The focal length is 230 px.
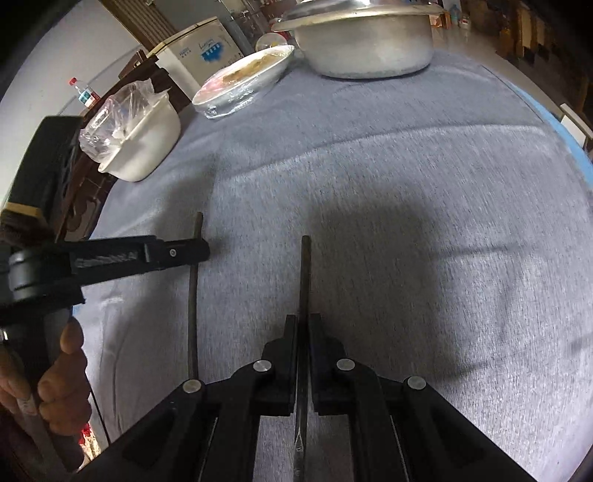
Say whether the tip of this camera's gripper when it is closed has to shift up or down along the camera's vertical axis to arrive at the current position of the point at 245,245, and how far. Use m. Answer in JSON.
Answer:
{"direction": "up", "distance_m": 0.048}

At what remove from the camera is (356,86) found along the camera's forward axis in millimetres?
189

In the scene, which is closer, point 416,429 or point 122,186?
point 416,429

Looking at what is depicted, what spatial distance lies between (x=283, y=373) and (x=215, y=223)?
142 millimetres

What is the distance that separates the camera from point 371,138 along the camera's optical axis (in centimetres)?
15.4

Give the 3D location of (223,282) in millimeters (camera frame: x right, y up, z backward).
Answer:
(-54, -15, -155)

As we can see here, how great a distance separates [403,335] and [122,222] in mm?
390

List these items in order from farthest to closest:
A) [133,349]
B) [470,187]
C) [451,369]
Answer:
[133,349] > [470,187] > [451,369]

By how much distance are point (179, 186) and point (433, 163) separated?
0.256 meters

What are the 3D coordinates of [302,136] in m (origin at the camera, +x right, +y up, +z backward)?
(0.002, 0.112, -0.182)

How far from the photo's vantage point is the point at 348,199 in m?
0.142

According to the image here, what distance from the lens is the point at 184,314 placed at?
159mm

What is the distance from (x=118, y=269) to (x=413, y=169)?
0.194 meters

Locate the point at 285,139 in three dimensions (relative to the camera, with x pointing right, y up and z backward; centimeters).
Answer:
(-1.3, 11.2, -18.8)

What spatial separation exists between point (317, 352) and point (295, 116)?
21.6 centimetres

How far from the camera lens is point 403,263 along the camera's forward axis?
0.379ft

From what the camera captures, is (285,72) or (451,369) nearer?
(451,369)

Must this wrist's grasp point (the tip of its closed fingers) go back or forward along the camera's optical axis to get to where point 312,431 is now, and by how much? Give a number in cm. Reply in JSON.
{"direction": "back", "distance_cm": 3.0}

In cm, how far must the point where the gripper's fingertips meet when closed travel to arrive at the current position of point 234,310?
4.7

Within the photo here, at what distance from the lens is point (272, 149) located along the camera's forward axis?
7.42 inches

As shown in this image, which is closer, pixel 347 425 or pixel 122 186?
pixel 347 425

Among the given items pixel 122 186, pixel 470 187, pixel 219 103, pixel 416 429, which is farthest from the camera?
pixel 122 186

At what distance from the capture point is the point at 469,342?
8.7cm

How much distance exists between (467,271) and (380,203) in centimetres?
6.7

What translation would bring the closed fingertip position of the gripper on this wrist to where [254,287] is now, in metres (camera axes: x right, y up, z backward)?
(-0.031, 0.019, -0.015)

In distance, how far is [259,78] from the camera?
9.03 inches

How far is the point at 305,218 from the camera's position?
0.486 ft
